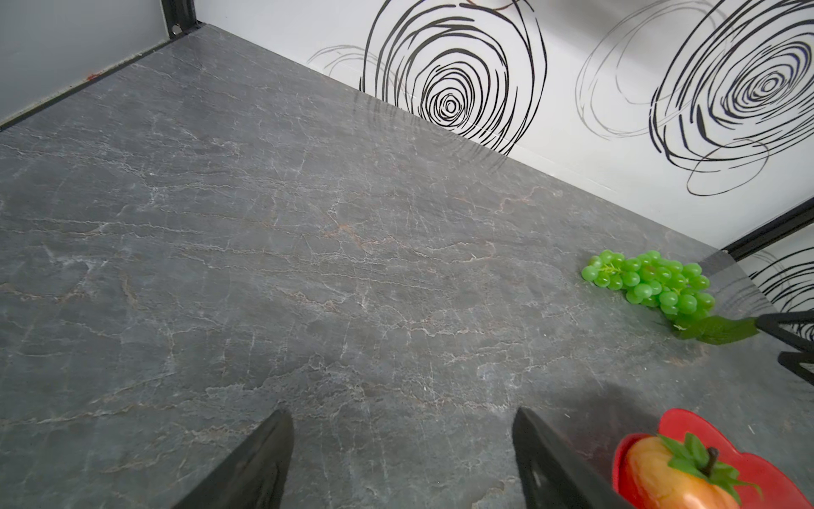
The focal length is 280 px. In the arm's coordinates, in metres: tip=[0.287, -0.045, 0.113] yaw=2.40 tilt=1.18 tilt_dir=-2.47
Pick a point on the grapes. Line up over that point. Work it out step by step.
Grapes: pixel (651, 283)
Spot straight below the gripper: (337, 464)
Offset right in the picture: about 0.381 m
Offset up in the picture: about 0.191 m
Picture right, in the arm's axes = (cos(yaw), sin(yaw)) = (cos(2.40), sin(2.40)) = (-0.737, 0.675)
Picture up, in the arm's axes = (-sin(yaw), cos(yaw)) = (-0.675, -0.737)
Move = offset right * picture right + offset up * picture up = 0.381 * (-0.737, 0.675) + 0.191 * (-0.675, -0.737) = (-0.410, 0.116) m
New position = tip + move = (0.287, -0.045) + (-0.410, 0.116) = (-0.123, 0.071) m
Length of the move = sqrt((-0.410)^2 + 0.116^2) = 0.426 m
Lined up before moving (within 0.02 m)? 0.426 >= 0.02, so no
